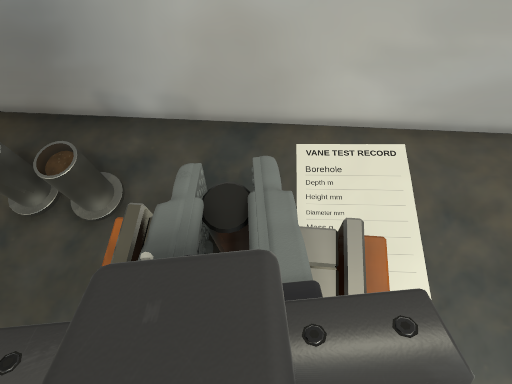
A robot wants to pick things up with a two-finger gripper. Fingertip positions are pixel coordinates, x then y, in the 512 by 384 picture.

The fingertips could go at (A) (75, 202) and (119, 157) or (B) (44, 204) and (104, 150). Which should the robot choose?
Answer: B

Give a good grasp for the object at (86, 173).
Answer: [[49, 196], [96, 154]]

